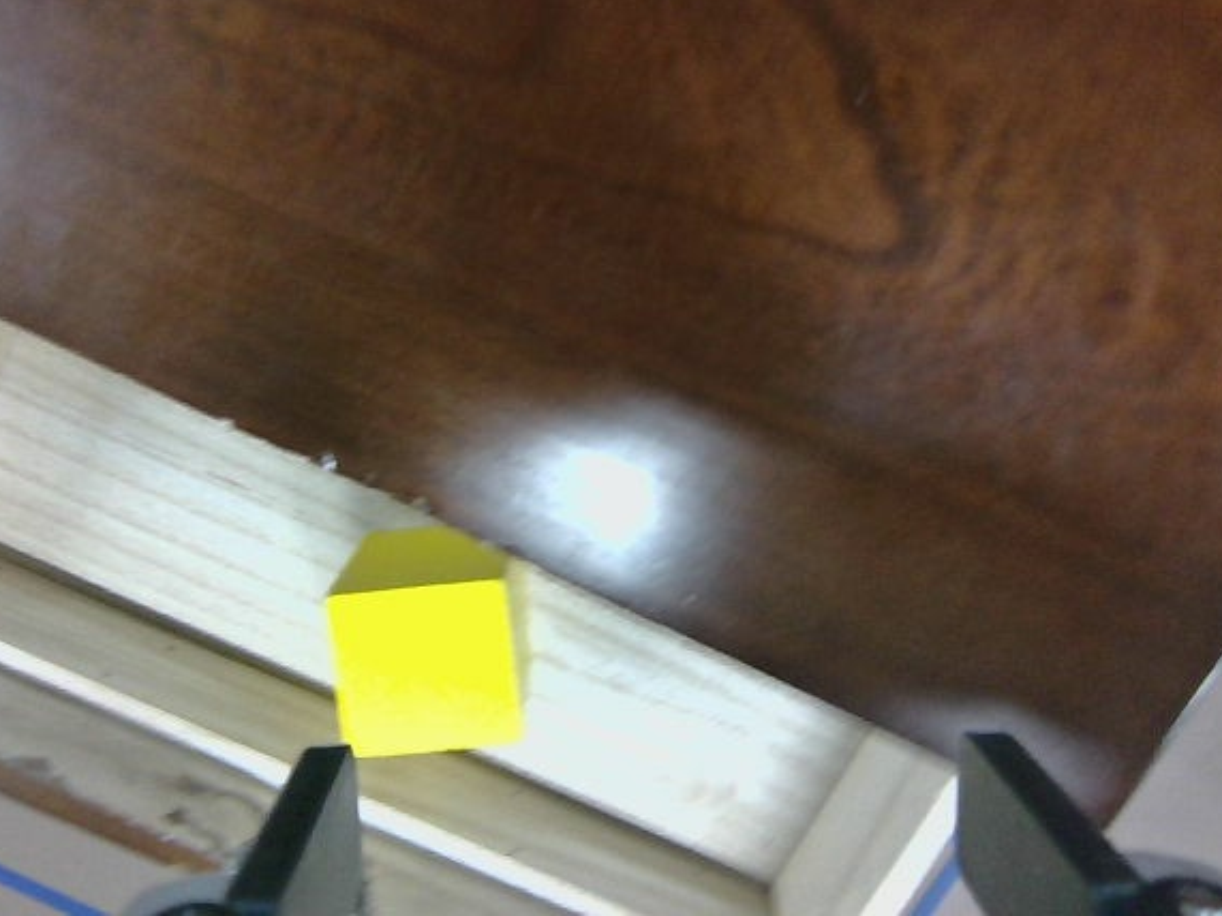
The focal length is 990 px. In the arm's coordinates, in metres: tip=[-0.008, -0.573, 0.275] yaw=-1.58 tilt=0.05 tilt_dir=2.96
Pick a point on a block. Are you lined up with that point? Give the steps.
Block: at (426, 615)
Spot straight below the gripper: (631, 607)
Offset right in the picture ≈ -0.055 m
Offset up in the picture ≈ -0.018 m
Picture right, in the arm's axes = (cos(yaw), sin(yaw)) = (cos(-1.58), sin(-1.58)) = (-0.009, -1.000)
Picture up, in the arm's axes = (-sin(yaw), cos(yaw)) = (1.000, -0.009)
Move = offset right · picture right + offset up · picture up = -0.055 · (-0.009, -1.000) + (-0.018) · (1.000, -0.009) = (-0.018, 0.055) m
New position = tip + move = (-0.008, -0.573) + (-0.018, 0.055) = (-0.026, -0.518) m
Length of the move = √((-0.018)² + 0.055²) = 0.058 m
Lined up (within 0.02 m)? 0.058 ≥ 0.02, so no
